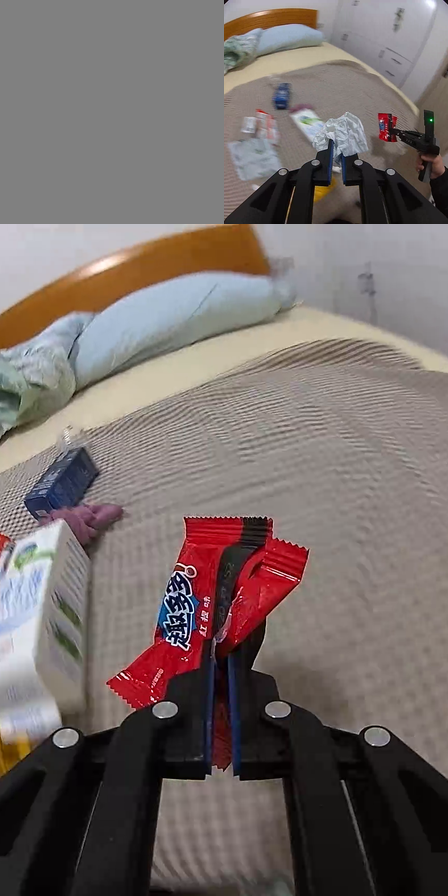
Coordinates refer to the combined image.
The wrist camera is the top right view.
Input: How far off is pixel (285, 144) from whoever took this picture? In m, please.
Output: 0.318 metres
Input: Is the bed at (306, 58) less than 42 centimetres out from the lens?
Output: no
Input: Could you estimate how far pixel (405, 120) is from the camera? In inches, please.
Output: 22.5 inches
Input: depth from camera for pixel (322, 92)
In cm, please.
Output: 56.8 centimetres
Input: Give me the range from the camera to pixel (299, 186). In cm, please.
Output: 5.2 centimetres
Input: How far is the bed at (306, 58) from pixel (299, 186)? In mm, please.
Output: 986 millimetres
